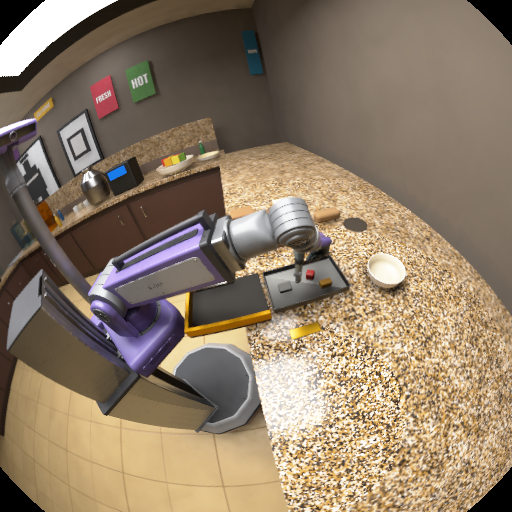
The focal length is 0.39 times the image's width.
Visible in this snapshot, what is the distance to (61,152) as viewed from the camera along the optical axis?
189.9 centimetres

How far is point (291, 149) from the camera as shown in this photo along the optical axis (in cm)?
178.9

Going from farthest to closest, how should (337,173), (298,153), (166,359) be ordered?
1. (298,153)
2. (166,359)
3. (337,173)

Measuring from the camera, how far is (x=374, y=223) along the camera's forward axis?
704 mm

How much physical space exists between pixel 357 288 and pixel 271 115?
9.773 feet

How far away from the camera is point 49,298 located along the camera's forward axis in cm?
25.5

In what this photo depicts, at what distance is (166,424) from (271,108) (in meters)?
3.493

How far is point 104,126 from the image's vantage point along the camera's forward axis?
197.0cm

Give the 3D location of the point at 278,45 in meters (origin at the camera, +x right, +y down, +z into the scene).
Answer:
(0.249, -2.329, 1.315)

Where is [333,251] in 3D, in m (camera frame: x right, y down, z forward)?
(0.257, -0.015, 0.630)

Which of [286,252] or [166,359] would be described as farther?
[166,359]

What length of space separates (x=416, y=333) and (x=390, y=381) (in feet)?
0.481

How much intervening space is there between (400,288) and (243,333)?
1.221 meters

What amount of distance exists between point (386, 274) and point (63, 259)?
3.176 ft

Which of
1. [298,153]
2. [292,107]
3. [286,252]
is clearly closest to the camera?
[286,252]

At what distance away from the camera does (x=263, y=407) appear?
1.073 feet

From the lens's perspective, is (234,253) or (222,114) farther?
(222,114)

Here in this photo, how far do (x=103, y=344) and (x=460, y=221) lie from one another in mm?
1317

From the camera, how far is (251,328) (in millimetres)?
478

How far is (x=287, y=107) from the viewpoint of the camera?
1.902 meters

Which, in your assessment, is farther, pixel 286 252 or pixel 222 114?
pixel 222 114

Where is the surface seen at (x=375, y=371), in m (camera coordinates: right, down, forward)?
(0.260, 0.251, 0.330)

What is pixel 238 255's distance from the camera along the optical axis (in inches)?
12.87
